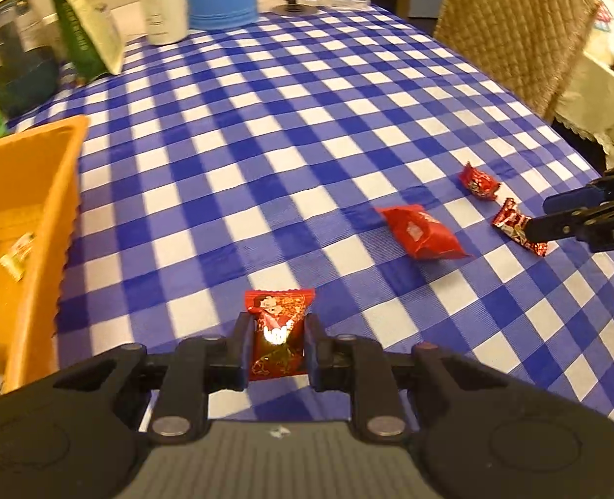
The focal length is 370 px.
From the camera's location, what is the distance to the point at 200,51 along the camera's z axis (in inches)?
17.48

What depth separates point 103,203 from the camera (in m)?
0.272

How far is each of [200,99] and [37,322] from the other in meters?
0.293

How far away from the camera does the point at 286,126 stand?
1.107 feet

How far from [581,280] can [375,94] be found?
0.290 m

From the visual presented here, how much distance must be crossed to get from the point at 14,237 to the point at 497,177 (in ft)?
1.456

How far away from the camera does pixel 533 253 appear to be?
0.261m

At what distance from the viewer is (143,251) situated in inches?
9.63

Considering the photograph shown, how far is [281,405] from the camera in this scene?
190 millimetres

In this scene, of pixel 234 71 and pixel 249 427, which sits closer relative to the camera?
pixel 249 427

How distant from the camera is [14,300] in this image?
0.209m

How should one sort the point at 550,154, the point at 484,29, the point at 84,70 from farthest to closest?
1. the point at 484,29
2. the point at 84,70
3. the point at 550,154

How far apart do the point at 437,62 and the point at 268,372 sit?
0.499 metres

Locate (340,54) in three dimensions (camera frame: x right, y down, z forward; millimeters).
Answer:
(49, -264, 450)

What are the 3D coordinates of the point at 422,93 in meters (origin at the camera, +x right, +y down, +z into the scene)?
(0.140, -0.183, 0.394)

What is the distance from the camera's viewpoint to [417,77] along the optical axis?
418mm

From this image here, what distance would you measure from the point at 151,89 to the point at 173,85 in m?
0.028

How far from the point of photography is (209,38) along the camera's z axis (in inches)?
18.97

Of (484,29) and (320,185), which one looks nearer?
(320,185)

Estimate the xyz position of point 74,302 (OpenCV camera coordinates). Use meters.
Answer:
(-0.159, 0.039, 0.216)

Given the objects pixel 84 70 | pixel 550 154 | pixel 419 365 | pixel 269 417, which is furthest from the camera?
pixel 84 70

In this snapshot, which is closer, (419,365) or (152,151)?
(419,365)

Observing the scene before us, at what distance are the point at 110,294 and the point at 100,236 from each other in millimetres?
57
